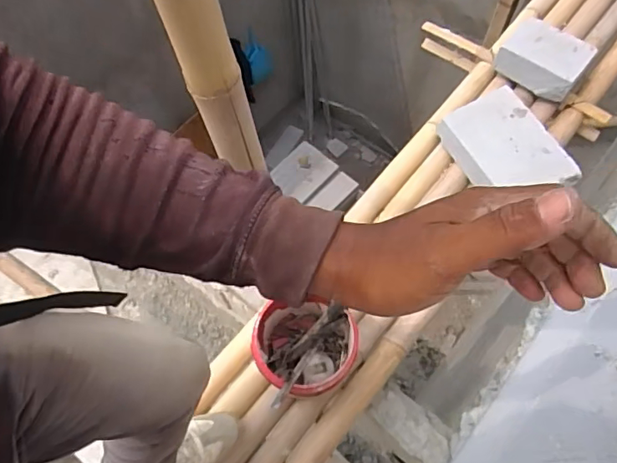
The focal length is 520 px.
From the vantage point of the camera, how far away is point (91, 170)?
296mm

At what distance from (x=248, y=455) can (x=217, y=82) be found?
780 millimetres

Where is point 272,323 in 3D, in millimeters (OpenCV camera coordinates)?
(-77, 199, 1118)

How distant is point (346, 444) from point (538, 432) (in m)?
1.048

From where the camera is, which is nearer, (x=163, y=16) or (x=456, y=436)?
(x=163, y=16)

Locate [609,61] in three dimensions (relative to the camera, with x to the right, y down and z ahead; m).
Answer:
(0.793, -0.448, 1.355)

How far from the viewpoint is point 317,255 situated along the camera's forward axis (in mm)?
283

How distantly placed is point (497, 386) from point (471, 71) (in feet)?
2.775

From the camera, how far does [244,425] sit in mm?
1073

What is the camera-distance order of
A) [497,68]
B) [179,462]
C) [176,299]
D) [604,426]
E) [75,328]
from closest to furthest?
[604,426]
[75,328]
[179,462]
[497,68]
[176,299]

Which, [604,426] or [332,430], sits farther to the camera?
[332,430]

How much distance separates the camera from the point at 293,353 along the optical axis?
103.4 cm

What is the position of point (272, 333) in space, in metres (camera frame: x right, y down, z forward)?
(-0.079, 0.223, 1.123)

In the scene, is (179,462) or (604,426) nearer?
(604,426)

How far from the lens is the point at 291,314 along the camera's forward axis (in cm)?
110.1

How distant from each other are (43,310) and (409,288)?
0.453 meters

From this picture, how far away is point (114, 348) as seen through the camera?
1.931 ft

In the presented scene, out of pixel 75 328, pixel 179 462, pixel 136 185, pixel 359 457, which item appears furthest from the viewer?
pixel 359 457

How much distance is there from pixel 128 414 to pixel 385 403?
67.1 cm

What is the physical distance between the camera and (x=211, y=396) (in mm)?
1082

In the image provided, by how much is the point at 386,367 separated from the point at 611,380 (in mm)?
592

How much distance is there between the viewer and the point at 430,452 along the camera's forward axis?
1.084 meters

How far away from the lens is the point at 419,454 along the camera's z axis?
1098mm
